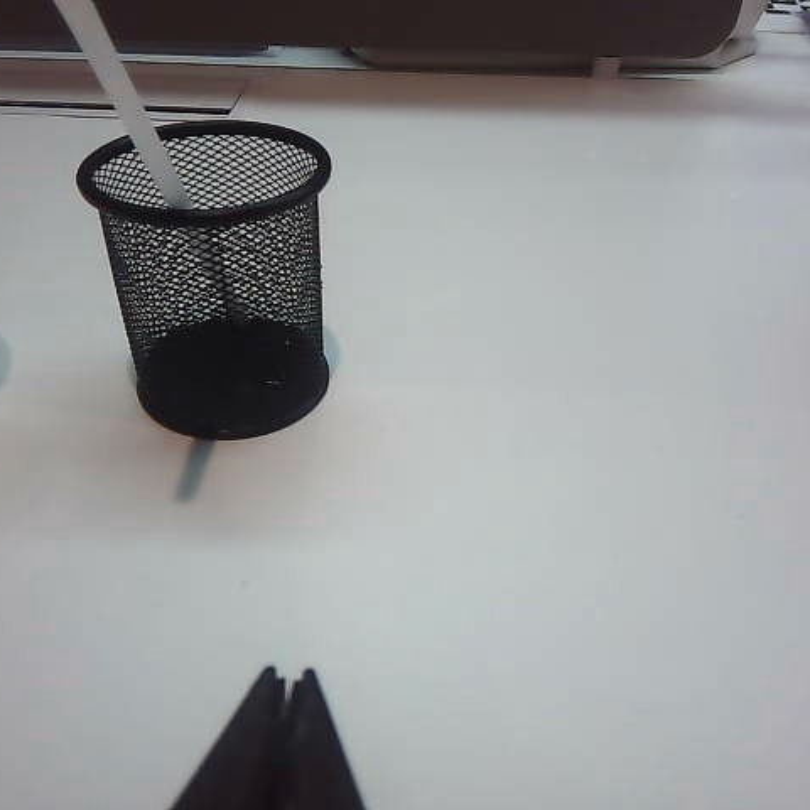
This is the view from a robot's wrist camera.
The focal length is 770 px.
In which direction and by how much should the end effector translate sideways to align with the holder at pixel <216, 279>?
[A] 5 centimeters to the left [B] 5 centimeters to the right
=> A
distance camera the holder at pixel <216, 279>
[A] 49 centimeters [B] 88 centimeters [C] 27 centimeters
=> C
